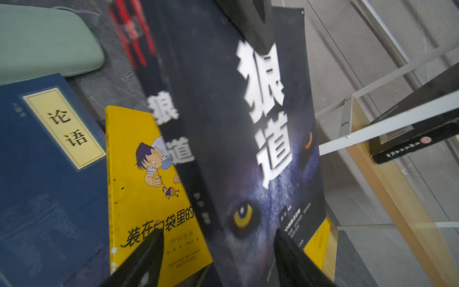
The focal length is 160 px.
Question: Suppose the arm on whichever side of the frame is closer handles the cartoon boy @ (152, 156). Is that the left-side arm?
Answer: yes

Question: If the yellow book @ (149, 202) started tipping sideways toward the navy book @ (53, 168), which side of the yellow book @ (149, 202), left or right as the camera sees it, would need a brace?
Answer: left

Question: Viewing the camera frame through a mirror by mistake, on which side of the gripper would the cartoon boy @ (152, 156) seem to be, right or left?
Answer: right

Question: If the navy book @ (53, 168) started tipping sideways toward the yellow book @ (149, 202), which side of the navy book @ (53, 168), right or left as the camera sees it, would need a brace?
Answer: right

